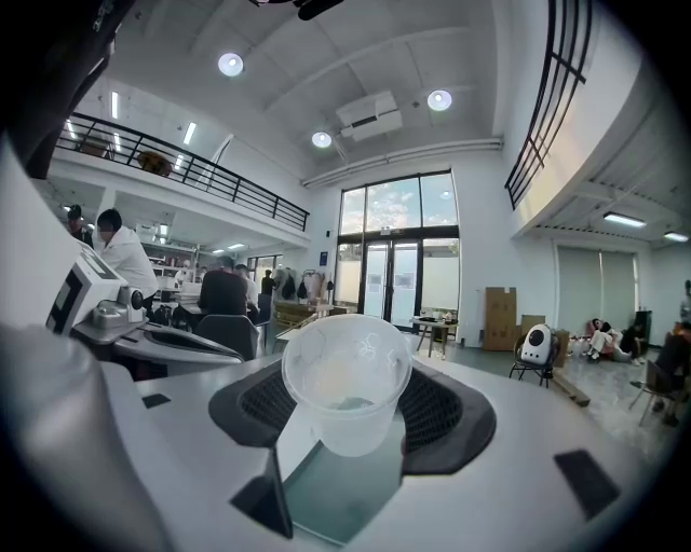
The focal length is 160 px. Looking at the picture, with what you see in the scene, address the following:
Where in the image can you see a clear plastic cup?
(346, 377)

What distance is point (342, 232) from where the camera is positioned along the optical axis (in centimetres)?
484.4

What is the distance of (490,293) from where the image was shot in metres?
2.561

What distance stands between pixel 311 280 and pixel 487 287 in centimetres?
413.1

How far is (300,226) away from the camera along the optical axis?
499.6cm

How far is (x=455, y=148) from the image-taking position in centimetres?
295.1

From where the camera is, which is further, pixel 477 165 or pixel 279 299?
pixel 279 299

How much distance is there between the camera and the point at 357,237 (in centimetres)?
456.2

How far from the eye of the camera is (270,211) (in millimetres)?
4085

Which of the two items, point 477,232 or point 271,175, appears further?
point 271,175

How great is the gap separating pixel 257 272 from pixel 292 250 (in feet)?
6.725

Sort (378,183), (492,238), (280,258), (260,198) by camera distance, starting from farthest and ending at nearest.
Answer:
1. (280,258)
2. (378,183)
3. (260,198)
4. (492,238)

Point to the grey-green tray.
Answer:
(346,491)

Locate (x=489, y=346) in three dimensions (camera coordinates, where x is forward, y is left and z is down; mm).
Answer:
(2390, -2708, 1362)

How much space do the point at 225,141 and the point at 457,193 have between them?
6.395m

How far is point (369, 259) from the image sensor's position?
4.405m

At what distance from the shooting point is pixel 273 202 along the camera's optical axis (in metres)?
4.105

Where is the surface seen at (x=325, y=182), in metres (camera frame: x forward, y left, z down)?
(4.715, 0.684, -2.911)

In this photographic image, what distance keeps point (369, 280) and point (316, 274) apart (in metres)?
1.438
